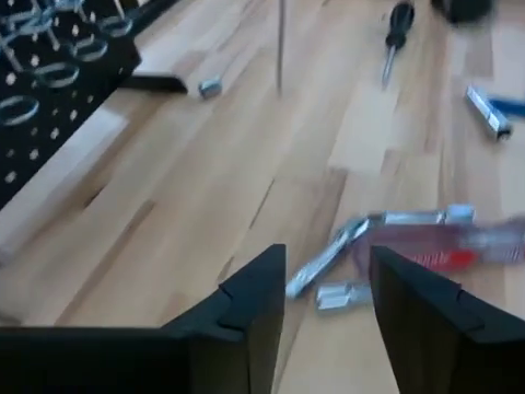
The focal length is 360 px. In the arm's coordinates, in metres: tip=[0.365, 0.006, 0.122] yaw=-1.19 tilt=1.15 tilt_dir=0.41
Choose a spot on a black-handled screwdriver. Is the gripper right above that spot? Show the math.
Black-handled screwdriver: at (397, 32)
Where the gripper would land: (330, 386)
Error right in the image: about 0.099 m
Error up in the image: about 0.347 m
Image right, in the arm's axes = (cos(yaw), sin(yaw)) = (cos(-1.19), sin(-1.19)) = (0.372, -0.928)
Image up, in the arm's axes = (-sin(yaw), cos(yaw)) = (0.928, 0.372)
Move = error right * image right + error up * image up = 0.099 * (0.372, -0.928) + 0.347 * (0.928, 0.372) = (0.359, 0.037) m
Goal = tip + move = (0.365, 0.006) + (0.359, 0.037) = (0.724, 0.043) m
Distance to move = sqrt(0.359^2 + 0.037^2) = 0.361 m
Lined up (within 0.02 m)? 0.361 >= 0.02, so no
